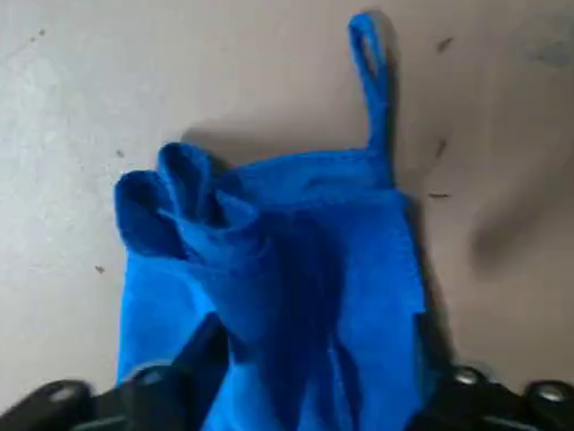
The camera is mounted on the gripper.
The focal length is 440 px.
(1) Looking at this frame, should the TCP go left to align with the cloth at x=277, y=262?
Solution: yes
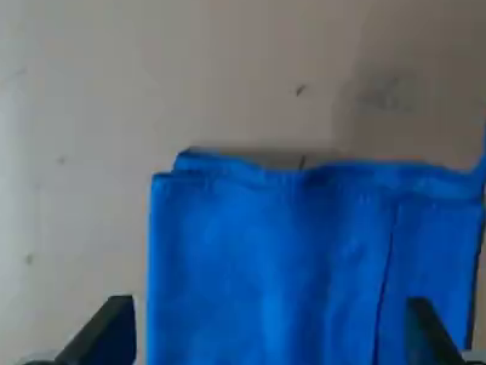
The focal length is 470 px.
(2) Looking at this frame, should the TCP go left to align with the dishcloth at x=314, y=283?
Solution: no
